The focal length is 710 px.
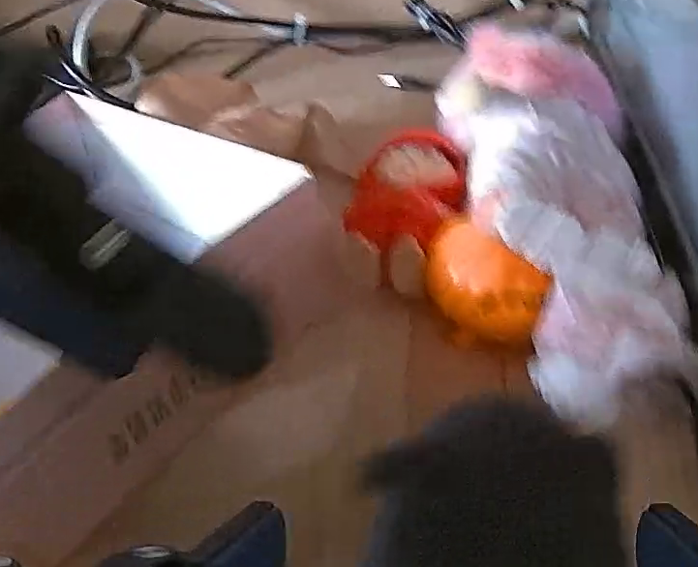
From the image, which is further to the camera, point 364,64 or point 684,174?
point 364,64

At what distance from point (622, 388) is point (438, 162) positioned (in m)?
0.146

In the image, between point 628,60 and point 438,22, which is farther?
point 438,22

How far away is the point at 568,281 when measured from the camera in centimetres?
23.0

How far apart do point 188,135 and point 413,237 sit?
4.54 inches

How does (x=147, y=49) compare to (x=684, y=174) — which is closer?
(x=684, y=174)

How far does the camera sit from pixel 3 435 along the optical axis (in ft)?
0.674

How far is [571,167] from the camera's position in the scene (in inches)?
10.19

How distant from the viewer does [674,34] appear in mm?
278

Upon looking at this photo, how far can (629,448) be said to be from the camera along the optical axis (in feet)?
0.771

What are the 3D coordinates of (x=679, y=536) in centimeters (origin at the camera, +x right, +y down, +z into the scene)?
(5.0, 3.9, 9.8)

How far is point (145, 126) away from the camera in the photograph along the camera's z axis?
342 mm

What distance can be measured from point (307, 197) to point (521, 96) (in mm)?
100

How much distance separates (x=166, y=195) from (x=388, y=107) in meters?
0.164

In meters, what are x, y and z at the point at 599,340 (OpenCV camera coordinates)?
(0.076, 0.017, 0.211)

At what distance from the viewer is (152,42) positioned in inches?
21.84

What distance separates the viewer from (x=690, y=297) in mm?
256

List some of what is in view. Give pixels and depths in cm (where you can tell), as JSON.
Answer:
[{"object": "desk", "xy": [372, 389], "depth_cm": 27.5}, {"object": "black plush toy", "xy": [498, 544]}]
